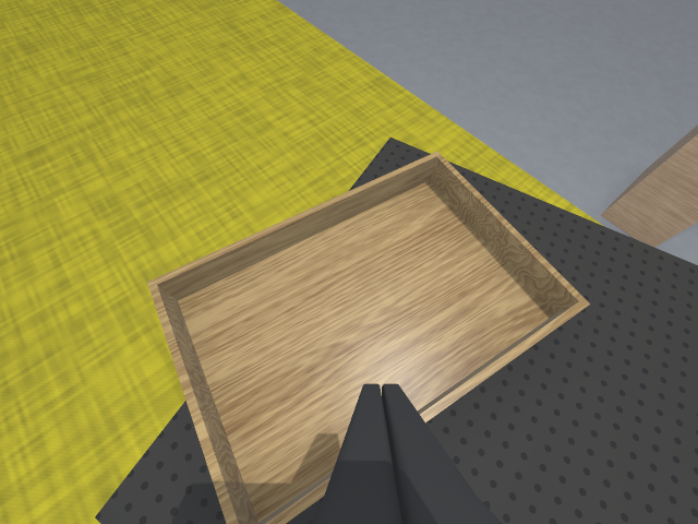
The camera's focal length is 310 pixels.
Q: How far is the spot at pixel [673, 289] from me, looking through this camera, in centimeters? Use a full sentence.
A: From the lens, the spot at pixel [673, 289] is about 24.5 centimeters away.
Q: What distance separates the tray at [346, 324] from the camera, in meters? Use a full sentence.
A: The estimated depth of the tray at [346, 324] from the camera is 0.224 meters.
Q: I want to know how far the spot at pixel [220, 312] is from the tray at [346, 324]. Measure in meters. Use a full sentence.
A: A straight line from the spot at pixel [220, 312] to the tray at [346, 324] would be 0.091 meters long.
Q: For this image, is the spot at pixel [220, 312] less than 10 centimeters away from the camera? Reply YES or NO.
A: NO
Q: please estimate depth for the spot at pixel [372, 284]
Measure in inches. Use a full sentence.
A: In camera coordinates, the spot at pixel [372, 284] has a depth of 9.4 inches.
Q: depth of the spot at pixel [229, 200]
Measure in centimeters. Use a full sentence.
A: The spot at pixel [229, 200] appears at a camera distance of 27.9 centimeters.
